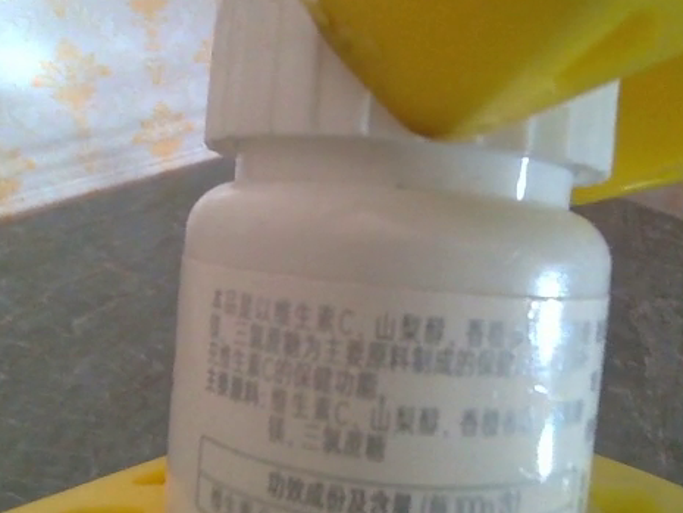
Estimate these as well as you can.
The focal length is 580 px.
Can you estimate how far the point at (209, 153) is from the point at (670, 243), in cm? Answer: 43.3 cm
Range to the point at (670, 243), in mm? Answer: 489 mm
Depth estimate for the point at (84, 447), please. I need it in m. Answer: 0.280 m
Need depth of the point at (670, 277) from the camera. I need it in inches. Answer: 17.5 in
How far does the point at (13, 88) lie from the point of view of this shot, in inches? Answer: 16.8 in
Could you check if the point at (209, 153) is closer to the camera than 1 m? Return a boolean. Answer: true
